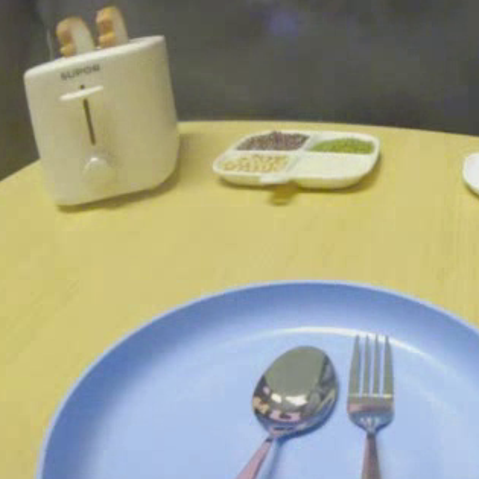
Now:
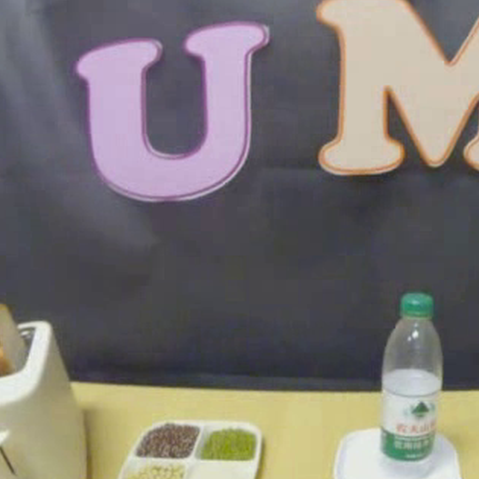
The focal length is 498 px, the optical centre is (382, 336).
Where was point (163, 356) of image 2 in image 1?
[272, 109]
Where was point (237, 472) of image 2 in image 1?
[352, 161]
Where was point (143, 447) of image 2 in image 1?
[245, 145]
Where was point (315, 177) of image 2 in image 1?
out of view
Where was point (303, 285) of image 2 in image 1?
[434, 38]
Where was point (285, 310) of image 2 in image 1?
[411, 63]
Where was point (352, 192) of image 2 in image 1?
out of view
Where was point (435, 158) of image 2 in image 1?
out of view
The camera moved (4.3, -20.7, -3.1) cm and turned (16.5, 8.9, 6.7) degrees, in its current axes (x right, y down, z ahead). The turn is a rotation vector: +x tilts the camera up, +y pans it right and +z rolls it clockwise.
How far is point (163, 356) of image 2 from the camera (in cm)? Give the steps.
In image 1: (272, 109)
Lens distortion: too large to triangulate
Depth ≈ 76.2 cm
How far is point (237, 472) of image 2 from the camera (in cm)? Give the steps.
In image 1: (352, 161)
Lens distortion: too large to triangulate
Depth ≈ 50.5 cm
